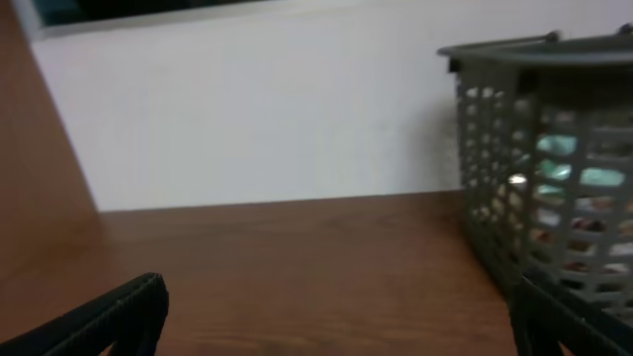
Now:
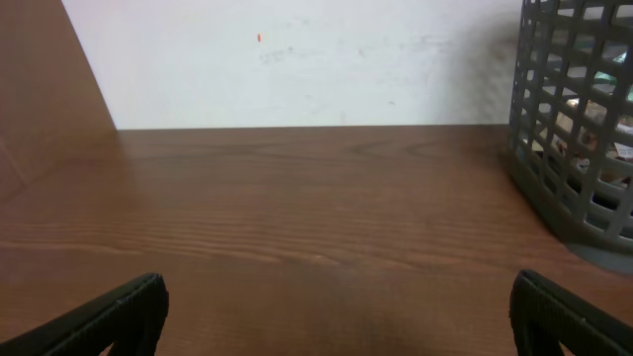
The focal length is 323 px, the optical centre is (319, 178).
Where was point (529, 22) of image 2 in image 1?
[464, 117]
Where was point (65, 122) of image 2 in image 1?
[49, 210]
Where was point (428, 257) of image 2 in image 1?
[400, 332]
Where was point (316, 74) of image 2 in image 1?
[291, 155]
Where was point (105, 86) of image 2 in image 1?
[90, 172]
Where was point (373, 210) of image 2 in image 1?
[348, 286]
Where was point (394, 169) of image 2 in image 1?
[366, 242]
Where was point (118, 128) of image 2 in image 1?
[101, 210]
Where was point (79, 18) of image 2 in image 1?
[69, 113]
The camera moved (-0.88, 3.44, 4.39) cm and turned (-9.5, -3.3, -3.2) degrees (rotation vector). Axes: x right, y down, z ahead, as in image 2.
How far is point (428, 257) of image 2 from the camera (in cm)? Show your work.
Match in image 1: (400, 332)
Lens distortion: small
Corrected for the turn = (400, 332) rotated by (9.5, 3.3, 3.2) degrees = (407, 277)
Disparity in x = 407 − 428 = -21 px
Pixels from centre = 407 − 319 = 88 px
Depth = (focal length × move right − pixels from centre × move ahead) ÷ disparity = (323 × (-0.88) − 88 × 4.39) ÷ (-21) = (-284.24 − 386.32) ÷ (-21) = -670.56 ÷ (-21) = 31.9 cm
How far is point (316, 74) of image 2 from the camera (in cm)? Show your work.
Match in image 1: (291, 155)
Lens distortion: small
Corrected for the turn = (291, 155) rotated by (9.5, 3.3, 3.2) degrees = (312, 99)
Disparity in y = 99 − 74 = 25 px
Pixels from centre = 99 − 178 = -79 px
Depth = (focal length × move down − pixels from centre × move ahead) ÷ disparity = (323 × 3.44 − (-79) × 4.39) ÷ 25 = (1111.12 − (-346.81)) ÷ 25 = 1457.93 ÷ 25 = 58.3 cm
